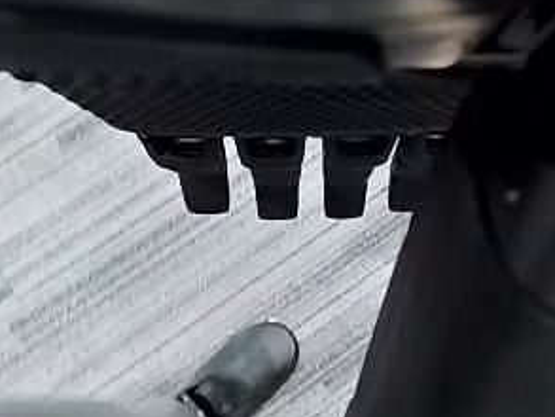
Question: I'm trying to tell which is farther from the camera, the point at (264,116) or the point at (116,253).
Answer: My answer is the point at (116,253).

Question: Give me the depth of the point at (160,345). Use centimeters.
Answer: About 55.9 centimetres.

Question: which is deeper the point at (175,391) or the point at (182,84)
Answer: It would be the point at (175,391).

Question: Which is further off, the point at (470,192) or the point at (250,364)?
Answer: the point at (250,364)

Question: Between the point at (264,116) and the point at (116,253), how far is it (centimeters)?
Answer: The distance is about 53.1 centimetres.

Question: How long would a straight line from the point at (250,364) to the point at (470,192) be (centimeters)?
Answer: Roughly 49.4 centimetres in a straight line.

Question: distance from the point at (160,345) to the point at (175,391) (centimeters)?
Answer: About 4.7 centimetres, straight-line.

